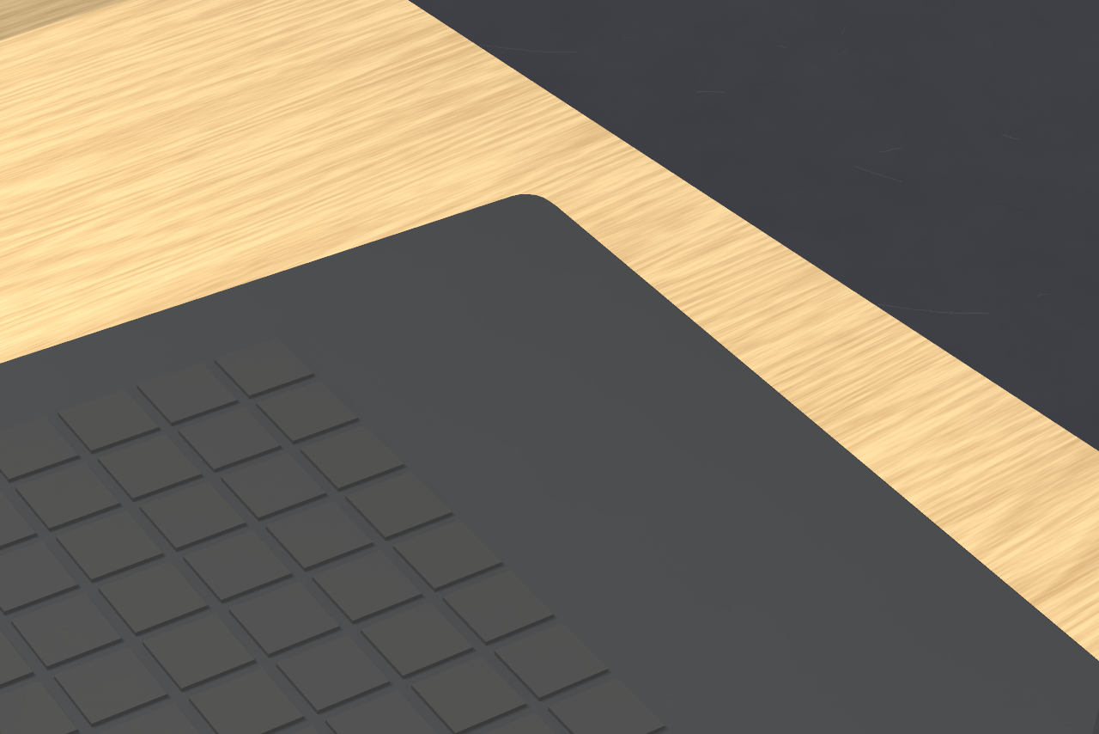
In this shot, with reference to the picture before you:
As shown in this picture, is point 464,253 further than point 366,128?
No

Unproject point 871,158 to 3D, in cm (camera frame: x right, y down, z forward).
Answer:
(20.9, -13.5, 194.7)

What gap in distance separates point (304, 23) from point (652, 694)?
0.974 ft

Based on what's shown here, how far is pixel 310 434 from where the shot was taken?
2.102 feet

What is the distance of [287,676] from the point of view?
22.76 inches

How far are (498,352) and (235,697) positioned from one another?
12.7 centimetres

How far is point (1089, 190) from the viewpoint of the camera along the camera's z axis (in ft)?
6.313

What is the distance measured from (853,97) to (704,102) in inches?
3.99

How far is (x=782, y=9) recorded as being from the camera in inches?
82.88

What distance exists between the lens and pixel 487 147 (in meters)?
0.767

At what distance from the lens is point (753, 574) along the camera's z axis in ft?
1.998

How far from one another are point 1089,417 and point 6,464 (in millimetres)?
1175

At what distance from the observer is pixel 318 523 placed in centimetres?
61.6

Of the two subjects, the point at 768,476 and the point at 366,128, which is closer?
the point at 768,476

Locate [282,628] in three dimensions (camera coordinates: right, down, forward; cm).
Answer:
(-5.2, 5.1, 58.9)

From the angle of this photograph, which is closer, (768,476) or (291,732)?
(291,732)

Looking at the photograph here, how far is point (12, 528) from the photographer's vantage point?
0.611m

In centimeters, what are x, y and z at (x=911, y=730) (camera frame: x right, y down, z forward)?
(6.9, 6.9, 57.3)

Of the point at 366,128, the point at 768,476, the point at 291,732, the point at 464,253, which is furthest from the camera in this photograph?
the point at 366,128

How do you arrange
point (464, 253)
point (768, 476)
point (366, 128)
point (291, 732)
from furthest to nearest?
point (366, 128) > point (464, 253) > point (768, 476) > point (291, 732)

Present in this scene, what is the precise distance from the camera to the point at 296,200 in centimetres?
74.3

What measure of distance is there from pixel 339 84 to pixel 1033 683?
0.944ft

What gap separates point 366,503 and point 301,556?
0.022 m
